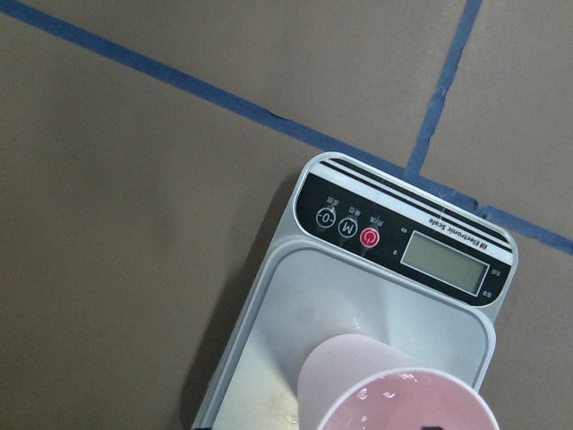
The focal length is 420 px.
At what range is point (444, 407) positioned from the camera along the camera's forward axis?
0.655 ft

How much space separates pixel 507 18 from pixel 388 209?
0.157 m

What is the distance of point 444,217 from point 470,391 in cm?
10.5

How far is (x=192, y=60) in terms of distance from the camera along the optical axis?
10.00 inches

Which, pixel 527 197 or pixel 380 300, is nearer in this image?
pixel 380 300

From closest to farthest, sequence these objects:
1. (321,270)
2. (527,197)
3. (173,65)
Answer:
(321,270), (173,65), (527,197)

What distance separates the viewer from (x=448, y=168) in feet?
0.899

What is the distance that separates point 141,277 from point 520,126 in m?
0.265

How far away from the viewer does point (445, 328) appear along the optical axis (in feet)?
0.794

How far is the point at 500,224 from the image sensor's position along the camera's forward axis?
27.9cm

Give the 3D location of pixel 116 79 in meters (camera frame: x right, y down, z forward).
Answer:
(-0.102, -0.083, 0.249)

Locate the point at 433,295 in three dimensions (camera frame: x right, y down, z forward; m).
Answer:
(0.086, 0.045, 0.244)

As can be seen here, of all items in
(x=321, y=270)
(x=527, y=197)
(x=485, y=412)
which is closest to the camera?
(x=485, y=412)

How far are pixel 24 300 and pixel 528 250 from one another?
322 mm

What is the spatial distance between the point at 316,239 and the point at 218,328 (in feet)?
0.271

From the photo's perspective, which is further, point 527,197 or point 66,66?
point 527,197

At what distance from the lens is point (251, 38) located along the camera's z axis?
258mm

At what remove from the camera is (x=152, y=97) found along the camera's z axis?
25.2cm

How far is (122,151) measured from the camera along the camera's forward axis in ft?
0.820

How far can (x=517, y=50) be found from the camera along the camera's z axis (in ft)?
0.913

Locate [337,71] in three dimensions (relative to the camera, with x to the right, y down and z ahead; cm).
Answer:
(3.2, -9.3, 26.4)

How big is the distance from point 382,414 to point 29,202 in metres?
0.232
